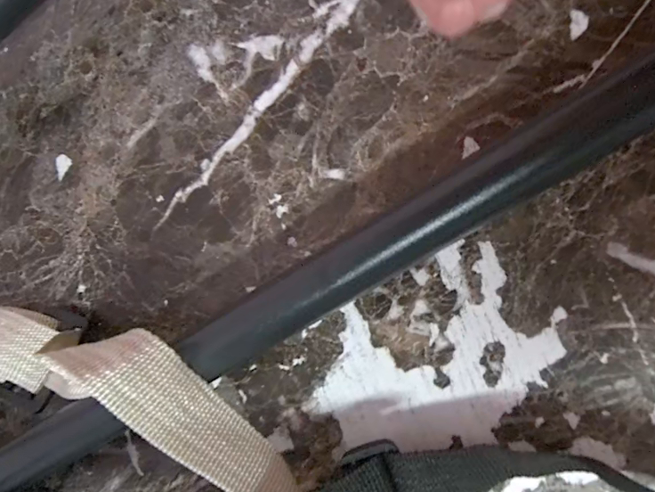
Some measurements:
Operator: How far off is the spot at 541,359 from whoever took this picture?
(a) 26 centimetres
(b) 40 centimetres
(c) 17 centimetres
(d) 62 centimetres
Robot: (c)
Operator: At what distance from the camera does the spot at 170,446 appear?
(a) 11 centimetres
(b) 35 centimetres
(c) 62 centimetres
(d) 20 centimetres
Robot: (d)
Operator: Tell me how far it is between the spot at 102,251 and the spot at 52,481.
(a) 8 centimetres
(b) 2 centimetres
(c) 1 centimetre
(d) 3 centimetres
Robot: (a)
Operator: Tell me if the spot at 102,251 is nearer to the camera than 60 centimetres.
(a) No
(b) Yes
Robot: (b)
